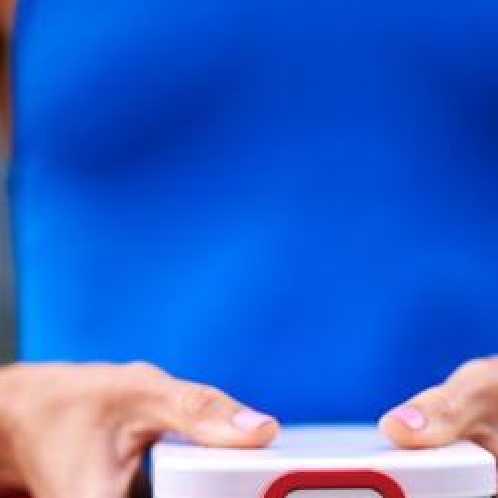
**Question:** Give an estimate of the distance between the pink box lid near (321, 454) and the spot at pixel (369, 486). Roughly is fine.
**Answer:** 2 cm

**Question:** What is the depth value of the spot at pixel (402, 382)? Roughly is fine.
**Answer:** 79 cm

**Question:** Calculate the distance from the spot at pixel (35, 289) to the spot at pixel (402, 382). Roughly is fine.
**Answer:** 18 cm

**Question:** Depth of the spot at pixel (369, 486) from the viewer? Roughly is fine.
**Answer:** 61 cm

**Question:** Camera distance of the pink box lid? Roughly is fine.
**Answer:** 63 cm

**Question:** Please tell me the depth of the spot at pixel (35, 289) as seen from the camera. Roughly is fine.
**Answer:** 83 cm

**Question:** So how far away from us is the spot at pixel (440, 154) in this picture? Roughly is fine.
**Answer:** 78 cm

